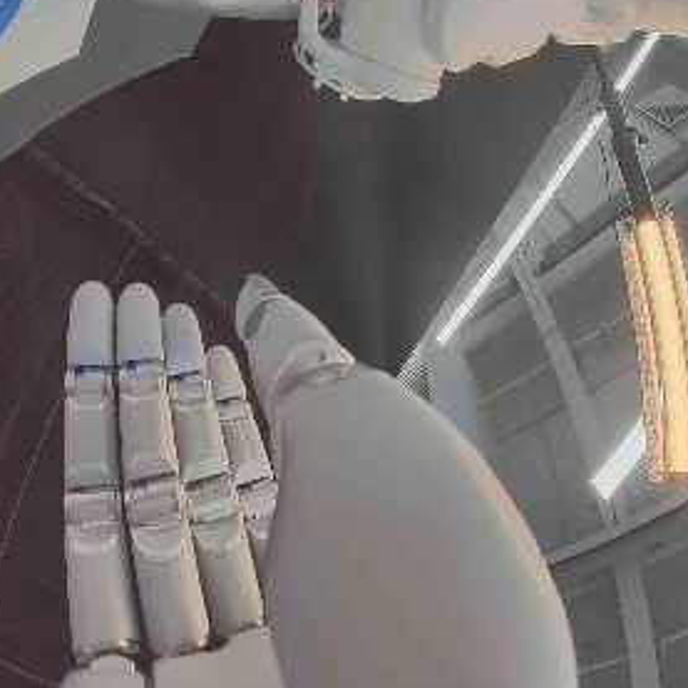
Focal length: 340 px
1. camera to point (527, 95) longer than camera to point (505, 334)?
No.
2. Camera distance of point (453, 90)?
101.8 centimetres.
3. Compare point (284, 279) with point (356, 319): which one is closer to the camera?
Point (284, 279).
